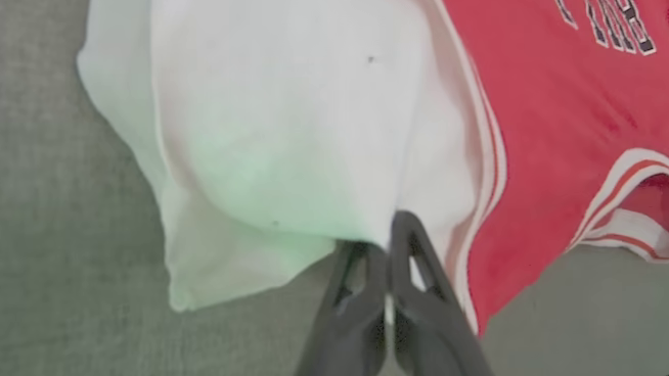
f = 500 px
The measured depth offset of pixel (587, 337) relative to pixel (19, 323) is 13.6 cm.
